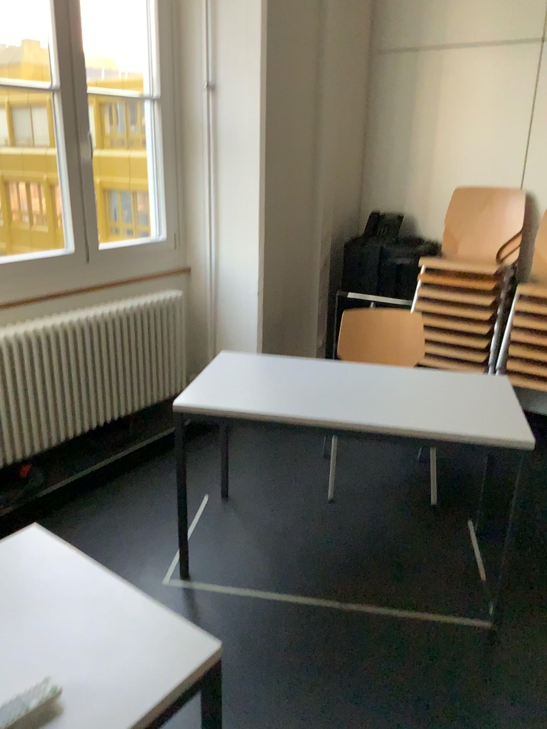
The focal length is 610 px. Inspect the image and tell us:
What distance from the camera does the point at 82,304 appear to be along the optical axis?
3008 mm

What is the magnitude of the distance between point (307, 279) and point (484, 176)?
3.90 ft

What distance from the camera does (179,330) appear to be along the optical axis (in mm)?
3475

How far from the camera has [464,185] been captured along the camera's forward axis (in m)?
3.62

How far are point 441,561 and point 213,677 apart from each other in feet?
5.29

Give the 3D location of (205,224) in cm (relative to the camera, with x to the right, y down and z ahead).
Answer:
(-39, -76, 352)

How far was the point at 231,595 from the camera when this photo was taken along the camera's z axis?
2.23 metres

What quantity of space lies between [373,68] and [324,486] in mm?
2609

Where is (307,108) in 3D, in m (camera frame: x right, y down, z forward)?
(0.20, -1.39, 3.40)

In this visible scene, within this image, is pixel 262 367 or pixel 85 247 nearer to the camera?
pixel 262 367

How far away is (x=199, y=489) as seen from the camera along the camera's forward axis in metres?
2.88

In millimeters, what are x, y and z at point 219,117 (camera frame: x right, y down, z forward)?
(-283, -1280, 3232)

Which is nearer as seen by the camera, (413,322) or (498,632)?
(498,632)

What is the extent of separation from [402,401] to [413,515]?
0.83m

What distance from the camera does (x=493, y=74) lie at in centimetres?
339

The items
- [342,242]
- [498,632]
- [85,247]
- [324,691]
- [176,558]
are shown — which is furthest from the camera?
[342,242]

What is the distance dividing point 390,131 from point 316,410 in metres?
2.45

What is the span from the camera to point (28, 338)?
268cm

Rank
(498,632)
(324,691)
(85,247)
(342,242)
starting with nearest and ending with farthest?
(324,691) < (498,632) < (85,247) < (342,242)

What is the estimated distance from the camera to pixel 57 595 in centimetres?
119

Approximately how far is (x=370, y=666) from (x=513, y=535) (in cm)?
80

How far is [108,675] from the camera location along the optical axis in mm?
1014

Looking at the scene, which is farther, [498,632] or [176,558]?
[176,558]
